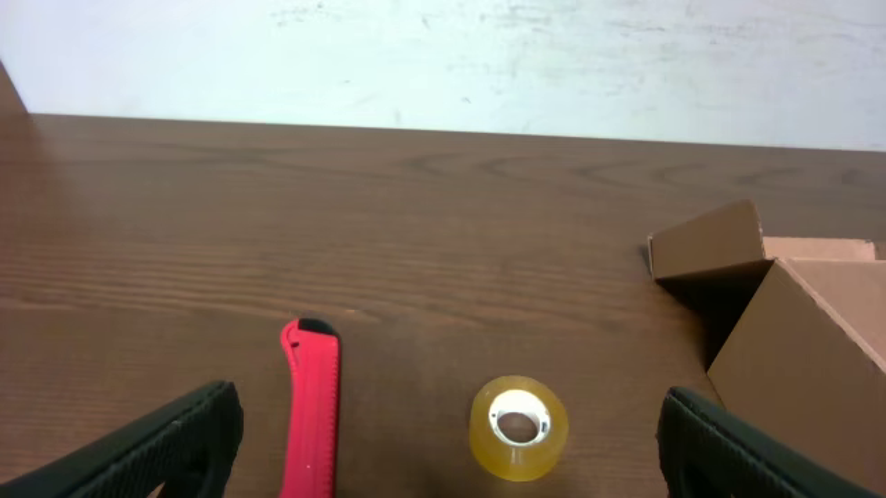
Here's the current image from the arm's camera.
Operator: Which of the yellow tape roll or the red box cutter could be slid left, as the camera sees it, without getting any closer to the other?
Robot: The red box cutter
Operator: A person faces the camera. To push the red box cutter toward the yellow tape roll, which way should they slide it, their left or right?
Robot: Left
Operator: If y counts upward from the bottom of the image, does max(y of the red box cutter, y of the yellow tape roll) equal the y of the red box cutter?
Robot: Yes
